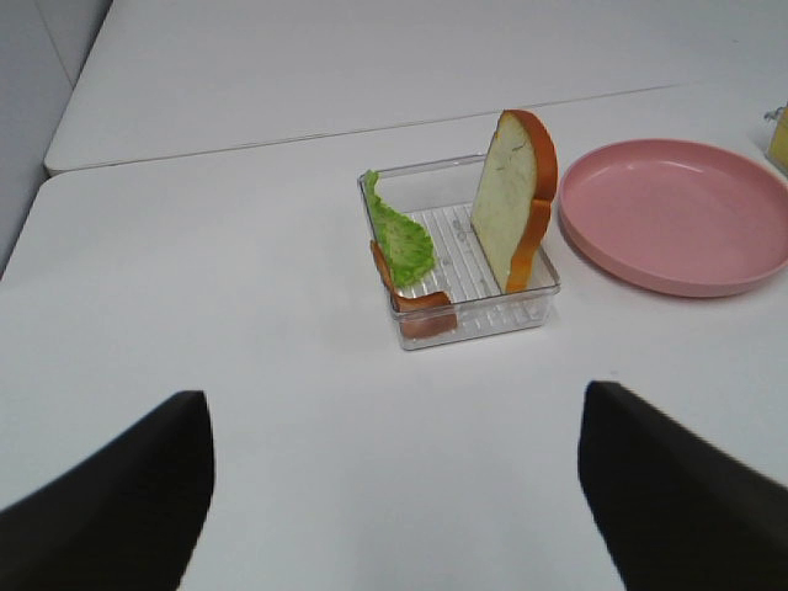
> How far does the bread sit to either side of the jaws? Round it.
Right: 10 cm
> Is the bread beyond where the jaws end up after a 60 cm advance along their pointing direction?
No
